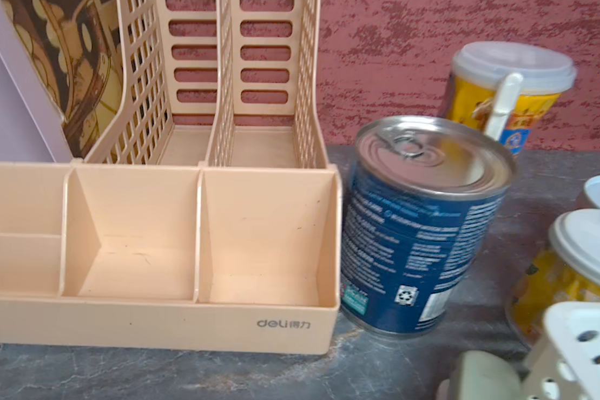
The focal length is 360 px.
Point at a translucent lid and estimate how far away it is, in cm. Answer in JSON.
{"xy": [483, 61], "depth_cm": 21.8}
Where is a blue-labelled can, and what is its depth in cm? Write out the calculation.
Location: (433, 174)
Opposite edges: (349, 193), (474, 255)
Span in pixels = √((474 − 349)² + (255 − 193)²) = 140 px
True span ≈ 7.5 cm
Distance from the camera = focal length × true span / span in pixels = 360 × 7.5 / 140 = 19.3 cm
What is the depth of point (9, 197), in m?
0.238
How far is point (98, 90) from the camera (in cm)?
30.4
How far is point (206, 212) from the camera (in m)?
0.233
